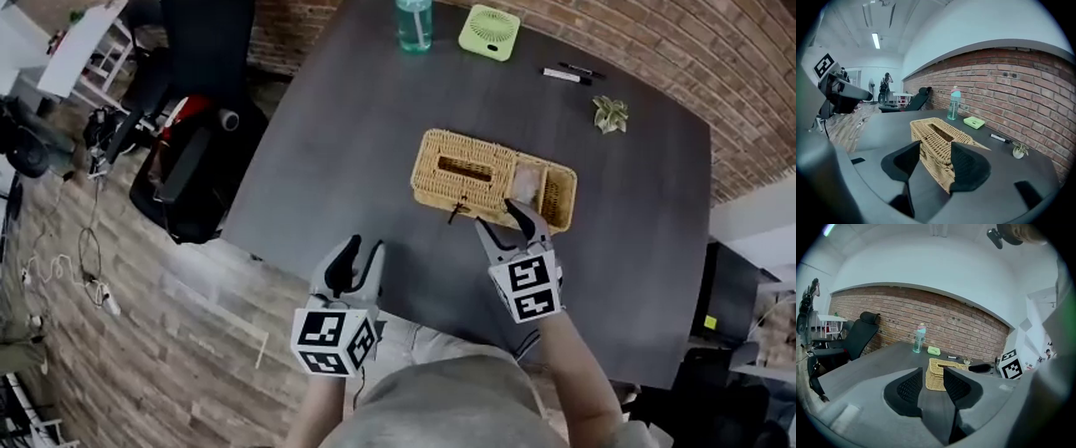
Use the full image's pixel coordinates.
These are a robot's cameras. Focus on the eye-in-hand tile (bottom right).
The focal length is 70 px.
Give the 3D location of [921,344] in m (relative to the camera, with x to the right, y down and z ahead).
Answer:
(-0.131, 0.094, 0.619)

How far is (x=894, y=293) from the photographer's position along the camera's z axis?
2.391ft

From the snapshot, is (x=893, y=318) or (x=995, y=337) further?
(x=995, y=337)

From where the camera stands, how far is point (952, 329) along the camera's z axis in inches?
31.87

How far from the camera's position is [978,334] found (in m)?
0.833

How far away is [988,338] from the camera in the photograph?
847 millimetres

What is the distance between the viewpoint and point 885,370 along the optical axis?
25.8 cm

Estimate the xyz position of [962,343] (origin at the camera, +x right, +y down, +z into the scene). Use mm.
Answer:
(351, 113, 834)

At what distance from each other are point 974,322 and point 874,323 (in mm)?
1292

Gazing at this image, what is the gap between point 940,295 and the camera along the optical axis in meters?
0.758

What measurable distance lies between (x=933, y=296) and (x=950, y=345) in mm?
661

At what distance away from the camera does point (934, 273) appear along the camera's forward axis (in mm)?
599

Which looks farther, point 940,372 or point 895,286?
point 895,286

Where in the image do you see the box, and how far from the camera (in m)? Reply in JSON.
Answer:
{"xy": [935, 377], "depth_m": 0.236}

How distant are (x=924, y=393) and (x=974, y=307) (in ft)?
3.364

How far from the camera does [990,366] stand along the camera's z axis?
192 millimetres

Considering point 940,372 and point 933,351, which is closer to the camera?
point 940,372

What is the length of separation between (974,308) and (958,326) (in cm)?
35.0
